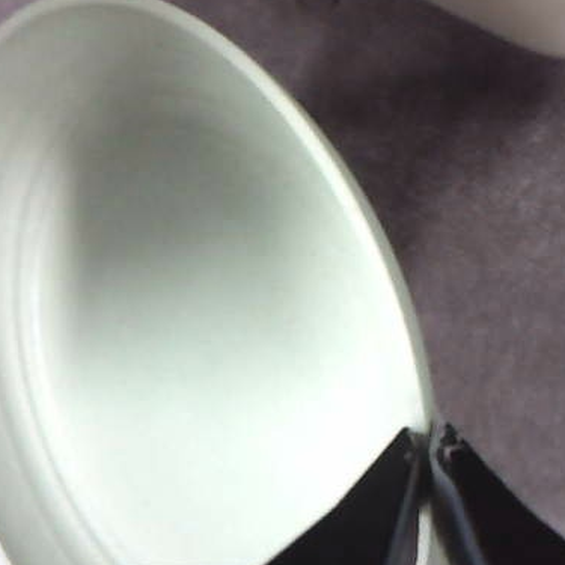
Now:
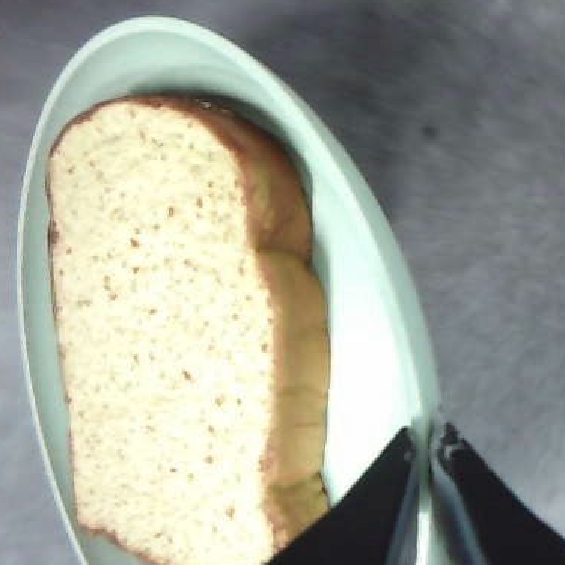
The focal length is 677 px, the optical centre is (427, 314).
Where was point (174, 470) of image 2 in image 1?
hidden
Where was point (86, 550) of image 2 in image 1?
out of view
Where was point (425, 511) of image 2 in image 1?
moved
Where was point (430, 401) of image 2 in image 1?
moved
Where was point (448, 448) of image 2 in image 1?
on the gripper
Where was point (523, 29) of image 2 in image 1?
out of view
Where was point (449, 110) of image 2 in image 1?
out of view
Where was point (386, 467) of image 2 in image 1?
on the gripper
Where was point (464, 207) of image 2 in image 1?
out of view
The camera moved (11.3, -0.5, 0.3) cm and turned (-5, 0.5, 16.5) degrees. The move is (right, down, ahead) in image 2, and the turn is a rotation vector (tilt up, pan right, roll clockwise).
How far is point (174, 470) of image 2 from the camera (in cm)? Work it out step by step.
Same point in image 1: hidden, so can't triangulate
Depth ≈ 19.1 cm
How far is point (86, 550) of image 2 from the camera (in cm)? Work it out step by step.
Same point in image 1: out of view, so can't triangulate
Depth ≈ 22.6 cm
